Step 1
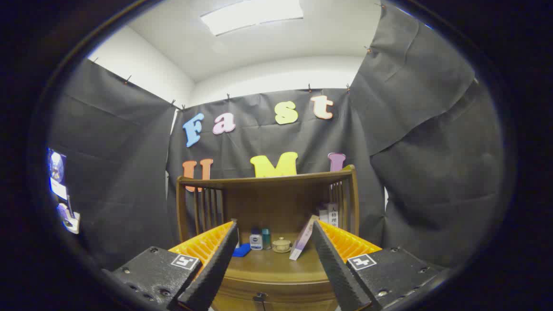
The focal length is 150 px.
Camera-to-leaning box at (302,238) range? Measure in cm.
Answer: Around 49.6 centimeters.
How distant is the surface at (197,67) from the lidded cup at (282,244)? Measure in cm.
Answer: Around 320.8 centimeters.
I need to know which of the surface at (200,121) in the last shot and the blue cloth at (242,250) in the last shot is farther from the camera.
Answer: The surface at (200,121) in the last shot.
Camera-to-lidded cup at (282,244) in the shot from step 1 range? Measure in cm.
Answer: Around 56.8 centimeters.
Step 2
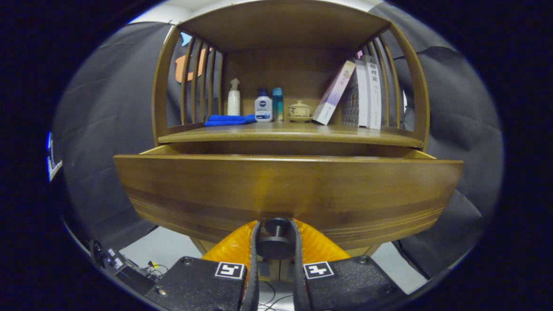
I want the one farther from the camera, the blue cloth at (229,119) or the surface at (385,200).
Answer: The blue cloth at (229,119).
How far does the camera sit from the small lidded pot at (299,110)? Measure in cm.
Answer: Around 46.6 centimeters.
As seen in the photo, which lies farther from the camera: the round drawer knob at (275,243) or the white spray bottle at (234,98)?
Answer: The white spray bottle.
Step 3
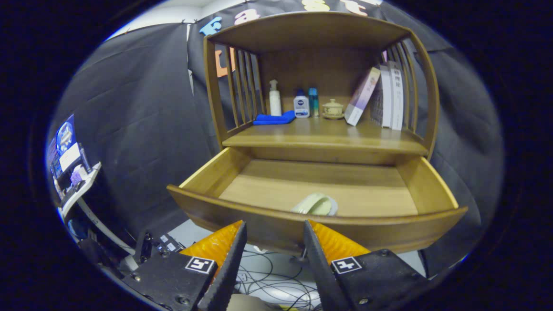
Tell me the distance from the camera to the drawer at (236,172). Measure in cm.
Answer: Around 43.9 centimeters.
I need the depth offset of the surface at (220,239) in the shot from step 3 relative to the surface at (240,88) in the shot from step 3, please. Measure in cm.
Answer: Around -35.3 centimeters.
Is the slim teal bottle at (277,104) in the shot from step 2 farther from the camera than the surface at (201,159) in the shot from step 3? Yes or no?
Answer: No.
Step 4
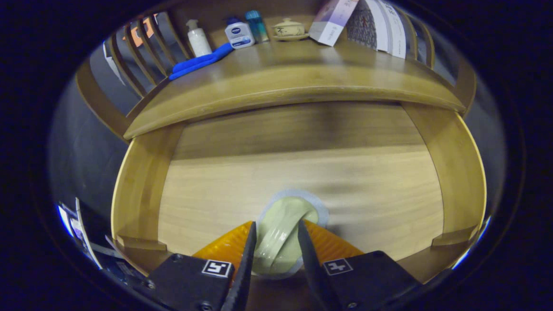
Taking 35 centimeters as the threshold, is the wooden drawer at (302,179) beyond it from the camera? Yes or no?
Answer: No.
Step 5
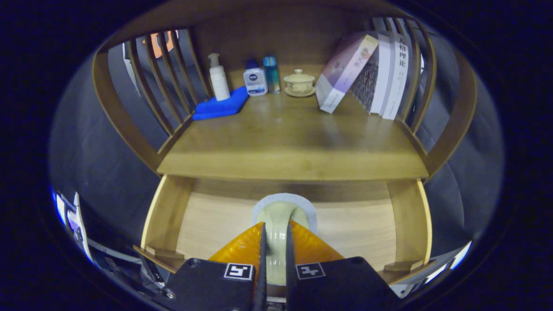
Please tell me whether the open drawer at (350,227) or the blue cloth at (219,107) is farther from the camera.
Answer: The blue cloth.
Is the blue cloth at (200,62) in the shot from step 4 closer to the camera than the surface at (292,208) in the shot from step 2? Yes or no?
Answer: No.
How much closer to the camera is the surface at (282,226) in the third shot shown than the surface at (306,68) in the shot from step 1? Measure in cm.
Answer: 179.7 centimeters.
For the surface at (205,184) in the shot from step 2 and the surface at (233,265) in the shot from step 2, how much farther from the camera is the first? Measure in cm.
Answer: Around 7.9 centimeters.
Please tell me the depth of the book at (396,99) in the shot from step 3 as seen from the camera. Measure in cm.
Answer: Around 32.8 centimeters.
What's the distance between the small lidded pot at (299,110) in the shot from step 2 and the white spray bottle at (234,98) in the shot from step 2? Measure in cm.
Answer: Around 23.6 centimeters.
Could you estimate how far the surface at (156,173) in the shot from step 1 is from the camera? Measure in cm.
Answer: Around 101.4 centimeters.
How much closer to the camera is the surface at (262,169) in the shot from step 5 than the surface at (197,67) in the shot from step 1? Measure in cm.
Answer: 189.0 centimeters.
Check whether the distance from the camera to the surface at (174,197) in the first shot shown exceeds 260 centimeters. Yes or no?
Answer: No.
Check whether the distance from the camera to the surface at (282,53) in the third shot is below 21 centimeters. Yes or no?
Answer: No.
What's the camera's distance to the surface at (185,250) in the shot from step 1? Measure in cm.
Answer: Around 7.4 centimeters.
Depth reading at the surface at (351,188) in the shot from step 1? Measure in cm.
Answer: Around 36.5 centimeters.
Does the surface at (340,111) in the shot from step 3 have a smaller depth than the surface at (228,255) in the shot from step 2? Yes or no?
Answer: No.
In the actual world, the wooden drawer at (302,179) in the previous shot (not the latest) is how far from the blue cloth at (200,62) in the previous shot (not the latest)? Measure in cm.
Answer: Around 34.0 centimeters.
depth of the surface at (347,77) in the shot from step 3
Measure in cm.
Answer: Around 49.1 centimeters.
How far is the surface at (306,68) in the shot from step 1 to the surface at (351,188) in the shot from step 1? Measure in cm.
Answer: Around 229.8 centimeters.
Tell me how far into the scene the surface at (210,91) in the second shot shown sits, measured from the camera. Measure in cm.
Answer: Around 44.8 centimeters.
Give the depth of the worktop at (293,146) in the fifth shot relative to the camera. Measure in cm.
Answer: Around 25.3 centimeters.
